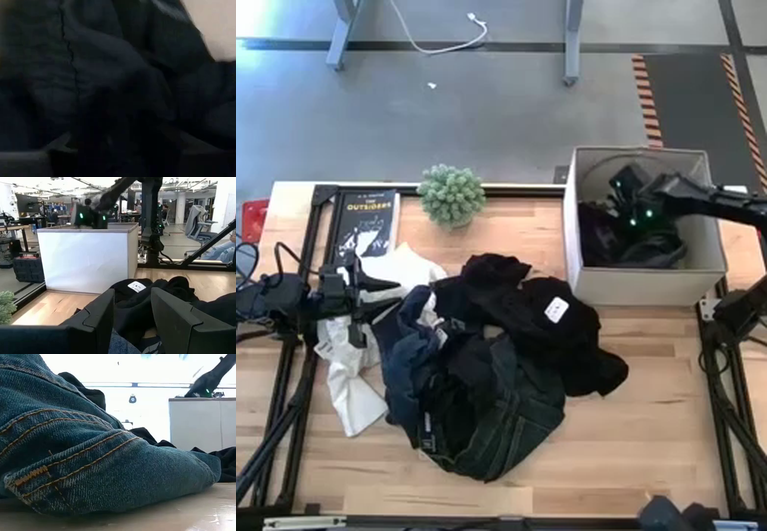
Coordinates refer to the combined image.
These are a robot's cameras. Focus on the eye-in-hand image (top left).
**how far left-right is the dark cloth at (101, 73) relative to the hand
(in centimeters) Just the number. Use signs: + is right.**
-1.3

**Up or down from the gripper's aim in the wrist cam: how far to the dark cloth at (101, 73)? (in centimeters) Just the number. Positive means down.**
-2.0

**Looking at this photo, what's the depth of the dark cloth at (101, 73)? (in centimeters) Just the number.**
13.6

